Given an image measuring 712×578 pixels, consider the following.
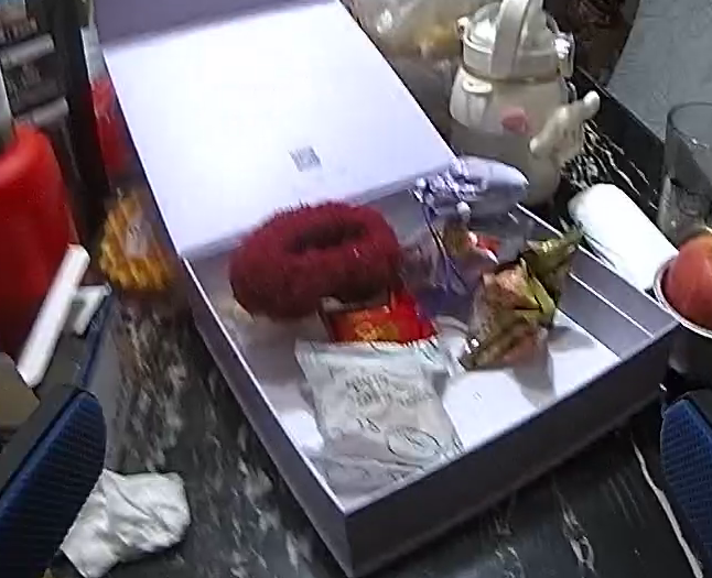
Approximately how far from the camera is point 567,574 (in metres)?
0.30

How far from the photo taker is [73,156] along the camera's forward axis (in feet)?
1.55

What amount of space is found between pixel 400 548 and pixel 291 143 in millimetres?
296

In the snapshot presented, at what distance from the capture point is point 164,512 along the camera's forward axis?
1.067 feet

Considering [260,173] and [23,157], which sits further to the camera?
[260,173]

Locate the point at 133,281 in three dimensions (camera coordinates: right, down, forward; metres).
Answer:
(-0.159, -0.003, 0.470)

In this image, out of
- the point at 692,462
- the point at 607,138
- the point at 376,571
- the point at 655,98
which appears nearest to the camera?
the point at 692,462

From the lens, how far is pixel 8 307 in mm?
368

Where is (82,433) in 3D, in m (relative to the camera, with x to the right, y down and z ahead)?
(-0.047, 0.026, 0.109)

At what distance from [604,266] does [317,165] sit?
213 mm

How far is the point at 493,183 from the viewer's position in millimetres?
411

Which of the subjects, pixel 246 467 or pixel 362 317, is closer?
pixel 246 467

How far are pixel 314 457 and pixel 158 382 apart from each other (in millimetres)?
137

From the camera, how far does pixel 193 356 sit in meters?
0.44

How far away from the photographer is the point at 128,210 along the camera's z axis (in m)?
0.49

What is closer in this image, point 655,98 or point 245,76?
point 245,76

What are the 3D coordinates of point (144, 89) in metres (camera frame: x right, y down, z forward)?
(-0.165, -0.150, 0.490)

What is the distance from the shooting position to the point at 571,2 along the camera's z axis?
8.122 feet

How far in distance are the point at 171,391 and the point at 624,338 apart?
285mm

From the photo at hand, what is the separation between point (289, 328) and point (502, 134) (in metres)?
0.22

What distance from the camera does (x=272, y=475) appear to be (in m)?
0.36

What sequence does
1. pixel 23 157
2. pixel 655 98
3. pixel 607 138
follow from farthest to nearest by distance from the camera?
pixel 655 98
pixel 607 138
pixel 23 157

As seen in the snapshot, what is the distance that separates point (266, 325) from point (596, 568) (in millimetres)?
259
